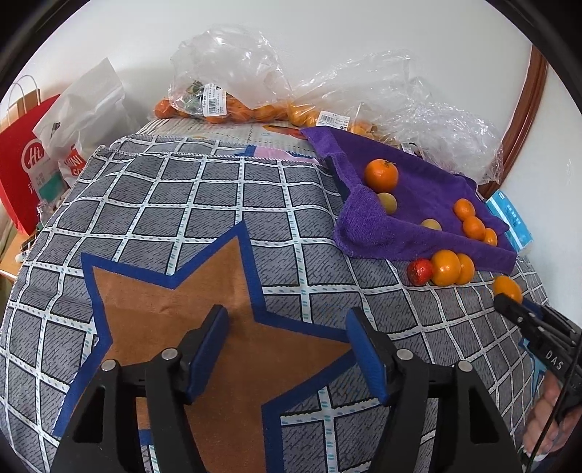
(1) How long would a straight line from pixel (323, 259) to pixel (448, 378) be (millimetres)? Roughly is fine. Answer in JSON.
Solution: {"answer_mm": 113}
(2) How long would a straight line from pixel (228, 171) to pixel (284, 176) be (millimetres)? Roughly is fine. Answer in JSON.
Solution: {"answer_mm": 58}
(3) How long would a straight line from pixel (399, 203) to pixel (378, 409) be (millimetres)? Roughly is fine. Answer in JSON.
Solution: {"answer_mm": 226}
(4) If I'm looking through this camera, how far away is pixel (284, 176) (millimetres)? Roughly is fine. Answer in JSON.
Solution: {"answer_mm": 222}
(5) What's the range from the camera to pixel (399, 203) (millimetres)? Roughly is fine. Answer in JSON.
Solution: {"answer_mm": 243}
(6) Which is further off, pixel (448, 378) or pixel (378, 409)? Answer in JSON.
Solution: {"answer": "pixel (378, 409)"}
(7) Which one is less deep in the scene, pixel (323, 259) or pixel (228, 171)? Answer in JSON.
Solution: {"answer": "pixel (323, 259)"}
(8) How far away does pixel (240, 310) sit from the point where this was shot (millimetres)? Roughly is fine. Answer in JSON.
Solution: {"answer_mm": 120}
